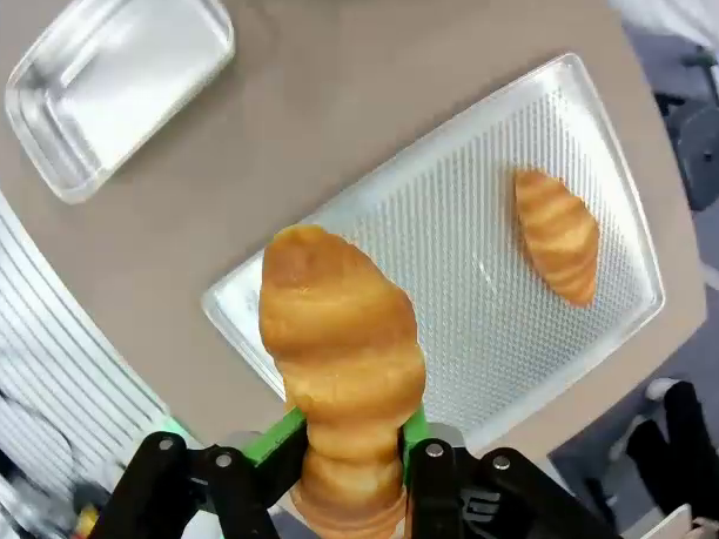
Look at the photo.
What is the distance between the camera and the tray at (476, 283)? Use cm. Estimated at 38.6 cm.
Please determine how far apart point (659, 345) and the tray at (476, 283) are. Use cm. Looks like 29.3 cm.
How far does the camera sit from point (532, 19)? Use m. Around 0.313 m.
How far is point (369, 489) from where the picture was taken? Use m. That's 0.111 m.
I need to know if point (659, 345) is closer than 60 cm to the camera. Yes
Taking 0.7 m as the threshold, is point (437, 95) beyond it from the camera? No
